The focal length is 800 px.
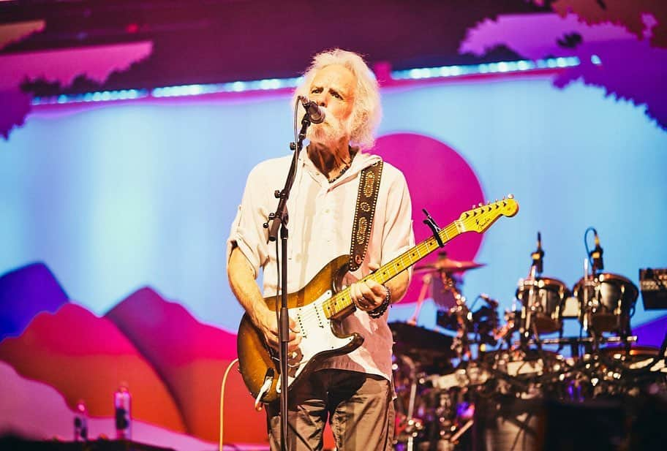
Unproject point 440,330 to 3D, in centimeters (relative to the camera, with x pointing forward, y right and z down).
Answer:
(842, 113, 110)

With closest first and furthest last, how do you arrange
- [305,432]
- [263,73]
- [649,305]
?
[305,432], [649,305], [263,73]

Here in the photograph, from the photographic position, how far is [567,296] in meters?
6.91

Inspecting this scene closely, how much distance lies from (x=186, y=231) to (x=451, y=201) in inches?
104

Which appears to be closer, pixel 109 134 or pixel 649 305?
pixel 649 305

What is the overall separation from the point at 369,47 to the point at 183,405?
13.0 ft

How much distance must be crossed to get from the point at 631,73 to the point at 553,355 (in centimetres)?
295

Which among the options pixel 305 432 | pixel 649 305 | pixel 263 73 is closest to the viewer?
pixel 305 432

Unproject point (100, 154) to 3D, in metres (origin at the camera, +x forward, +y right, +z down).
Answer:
(8.27, -2.40, -0.73)

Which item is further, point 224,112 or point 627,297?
point 224,112

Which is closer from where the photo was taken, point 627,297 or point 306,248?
point 306,248

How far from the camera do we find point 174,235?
26.3ft

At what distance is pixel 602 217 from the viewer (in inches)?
293

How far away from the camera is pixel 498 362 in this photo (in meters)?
6.48

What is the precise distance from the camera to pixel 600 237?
24.4ft

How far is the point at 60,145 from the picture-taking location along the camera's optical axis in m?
8.34

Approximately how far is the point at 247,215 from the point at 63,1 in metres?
5.77

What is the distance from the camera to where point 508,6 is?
776cm

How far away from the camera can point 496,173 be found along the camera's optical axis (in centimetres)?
761

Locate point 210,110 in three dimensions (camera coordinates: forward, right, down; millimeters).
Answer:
(8180, -1257, -1171)

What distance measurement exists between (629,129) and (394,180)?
4.49 meters

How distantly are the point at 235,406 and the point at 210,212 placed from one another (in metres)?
1.91

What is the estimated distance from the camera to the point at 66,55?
851 cm
